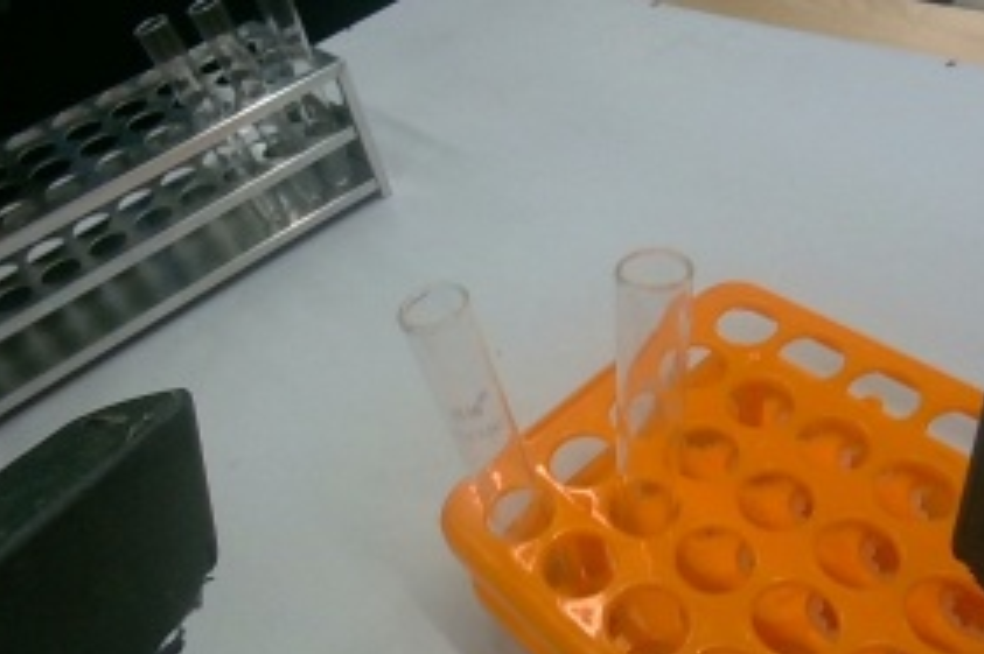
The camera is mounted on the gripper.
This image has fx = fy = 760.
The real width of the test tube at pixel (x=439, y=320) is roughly 14 mm.
